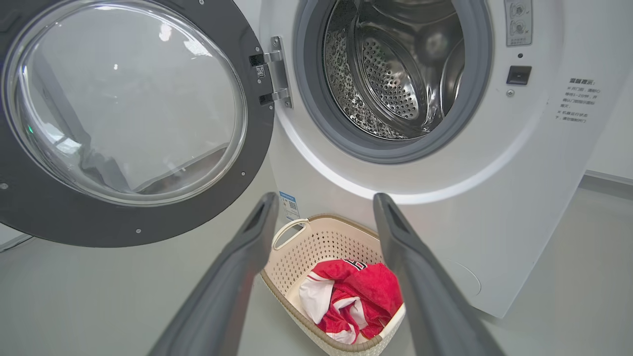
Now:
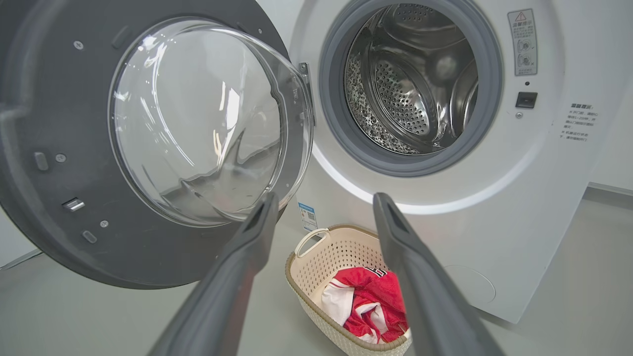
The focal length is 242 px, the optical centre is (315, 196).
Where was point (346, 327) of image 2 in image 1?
[322, 323]
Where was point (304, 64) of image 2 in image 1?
[277, 38]
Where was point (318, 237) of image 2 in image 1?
[299, 228]
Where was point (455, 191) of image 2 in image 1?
[440, 179]
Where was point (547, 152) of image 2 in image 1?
[540, 134]
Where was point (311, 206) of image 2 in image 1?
[292, 195]
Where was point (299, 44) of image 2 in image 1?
[270, 14]
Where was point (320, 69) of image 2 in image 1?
[294, 44]
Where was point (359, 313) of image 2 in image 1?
[337, 308]
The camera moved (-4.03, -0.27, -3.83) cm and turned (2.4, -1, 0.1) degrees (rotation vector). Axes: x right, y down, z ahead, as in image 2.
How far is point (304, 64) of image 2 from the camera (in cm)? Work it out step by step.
Same point in image 1: (277, 38)
Lens distortion: small
Without the rotation = (277, 38) rotated by (-2.4, 1, -0.1) degrees = (282, 53)
Disparity in x = 282 − 304 = -22 px
Pixels from centre = 282 − 315 = -33 px
Depth = (focal length × move right − pixels from centre × move ahead) / disparity = (242 × (-4.03) − (-33) × (-3.83)) / (-22) = (-975.26 − 126.39) / (-22) = -1101.65 / (-22) = 50.1 cm
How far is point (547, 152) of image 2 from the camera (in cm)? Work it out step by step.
Same point in image 1: (540, 134)
Lens distortion: too large to triangulate
Depth ≈ 32.4 cm
